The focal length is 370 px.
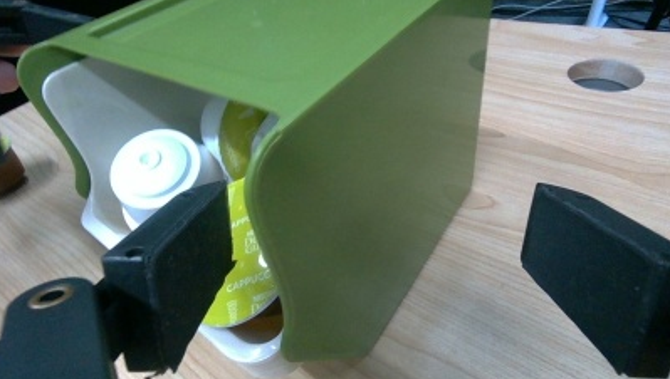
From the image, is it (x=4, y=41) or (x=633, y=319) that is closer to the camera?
(x=633, y=319)

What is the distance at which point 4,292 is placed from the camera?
0.232 meters

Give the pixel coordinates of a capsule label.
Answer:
[244,262]

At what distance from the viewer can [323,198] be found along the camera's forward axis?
91mm

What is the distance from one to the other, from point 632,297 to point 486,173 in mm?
173

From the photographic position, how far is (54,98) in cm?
15.1

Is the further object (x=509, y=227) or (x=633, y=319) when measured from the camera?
(x=509, y=227)

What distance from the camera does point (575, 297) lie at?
0.077 m

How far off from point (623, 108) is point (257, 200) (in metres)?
0.284

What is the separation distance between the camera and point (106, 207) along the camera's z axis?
0.575 feet

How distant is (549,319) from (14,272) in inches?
12.55

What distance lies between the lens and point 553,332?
0.156 metres

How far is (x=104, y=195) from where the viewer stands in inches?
6.97

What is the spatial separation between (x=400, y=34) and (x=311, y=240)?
6.0 cm

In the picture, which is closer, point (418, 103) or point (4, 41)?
point (418, 103)

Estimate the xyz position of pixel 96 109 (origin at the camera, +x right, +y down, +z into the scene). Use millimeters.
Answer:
(-108, -36, 165)

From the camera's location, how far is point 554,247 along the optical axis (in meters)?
0.082

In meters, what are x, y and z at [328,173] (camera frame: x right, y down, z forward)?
(-0.002, -0.004, 0.090)
